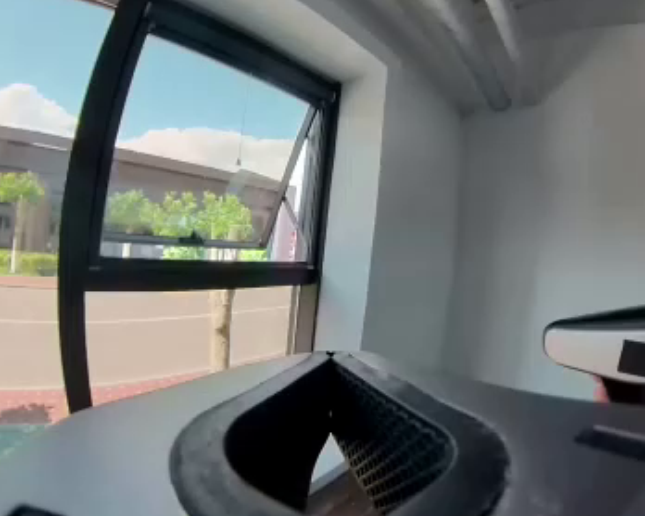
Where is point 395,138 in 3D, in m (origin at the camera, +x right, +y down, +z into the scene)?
(0.309, -0.498, 1.081)

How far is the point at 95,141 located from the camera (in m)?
0.58

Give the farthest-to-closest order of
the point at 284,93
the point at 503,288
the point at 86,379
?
the point at 503,288
the point at 284,93
the point at 86,379

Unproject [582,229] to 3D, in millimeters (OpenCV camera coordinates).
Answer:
(1478, -116, 1242)

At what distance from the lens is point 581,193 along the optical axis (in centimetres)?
123.5

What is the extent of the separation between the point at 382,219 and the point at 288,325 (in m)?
0.69

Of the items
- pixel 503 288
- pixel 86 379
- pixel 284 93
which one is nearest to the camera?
pixel 86 379

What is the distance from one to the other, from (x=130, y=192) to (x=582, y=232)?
2.13 metres

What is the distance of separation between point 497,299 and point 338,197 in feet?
4.04

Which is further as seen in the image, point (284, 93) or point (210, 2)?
point (284, 93)

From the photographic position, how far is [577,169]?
1.24 m

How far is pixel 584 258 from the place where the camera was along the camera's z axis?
124.2cm

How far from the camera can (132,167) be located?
2.414ft

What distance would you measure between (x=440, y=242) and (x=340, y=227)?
71.9 centimetres

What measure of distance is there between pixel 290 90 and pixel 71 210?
917 millimetres

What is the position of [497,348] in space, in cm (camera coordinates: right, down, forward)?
(109.5, 59.5, 159.2)

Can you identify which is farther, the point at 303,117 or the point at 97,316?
the point at 303,117

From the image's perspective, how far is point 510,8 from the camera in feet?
2.35

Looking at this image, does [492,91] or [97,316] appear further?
[492,91]

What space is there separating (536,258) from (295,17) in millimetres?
1745

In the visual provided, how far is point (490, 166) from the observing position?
1.60m

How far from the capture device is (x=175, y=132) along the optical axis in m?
0.81

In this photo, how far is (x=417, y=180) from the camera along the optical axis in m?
1.26
